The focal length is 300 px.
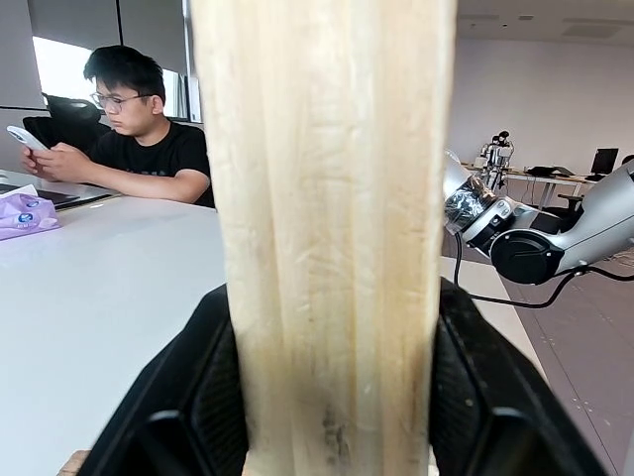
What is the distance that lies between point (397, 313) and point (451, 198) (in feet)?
1.033

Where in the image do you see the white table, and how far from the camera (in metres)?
[90,298], 0.411 metres

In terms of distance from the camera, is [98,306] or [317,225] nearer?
[317,225]

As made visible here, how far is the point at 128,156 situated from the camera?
3.484 feet

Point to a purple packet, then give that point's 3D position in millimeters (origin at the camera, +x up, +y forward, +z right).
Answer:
(22, 214), at (85, 587, -601)

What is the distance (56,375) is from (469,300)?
38.0 centimetres

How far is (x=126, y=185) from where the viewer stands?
35.93 inches

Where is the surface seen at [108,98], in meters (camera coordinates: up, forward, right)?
(0.497, 0.940, -0.686)

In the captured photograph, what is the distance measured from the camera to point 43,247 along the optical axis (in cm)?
55.4

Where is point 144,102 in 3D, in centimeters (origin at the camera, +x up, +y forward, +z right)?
(49.8, 96.9, -59.1)

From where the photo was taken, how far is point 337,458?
0.226 ft

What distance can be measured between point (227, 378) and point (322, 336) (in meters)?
0.021

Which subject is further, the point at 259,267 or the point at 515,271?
the point at 515,271

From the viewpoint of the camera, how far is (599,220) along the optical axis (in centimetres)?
28.9

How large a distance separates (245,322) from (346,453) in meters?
0.038

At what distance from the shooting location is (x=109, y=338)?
1.129 ft

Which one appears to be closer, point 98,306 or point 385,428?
point 385,428

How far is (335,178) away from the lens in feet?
0.186

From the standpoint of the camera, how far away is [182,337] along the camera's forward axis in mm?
61
